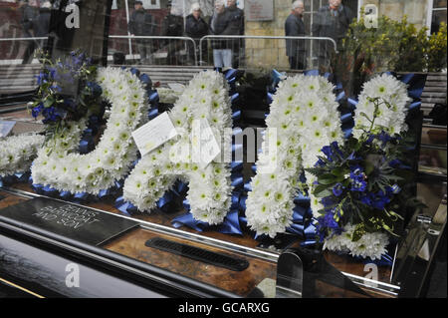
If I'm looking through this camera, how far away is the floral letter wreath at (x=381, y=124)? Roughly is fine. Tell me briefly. Its depth is about 1.1 m.
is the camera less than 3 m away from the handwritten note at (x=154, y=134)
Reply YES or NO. YES
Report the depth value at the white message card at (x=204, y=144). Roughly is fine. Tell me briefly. Looks like 1.3 m.
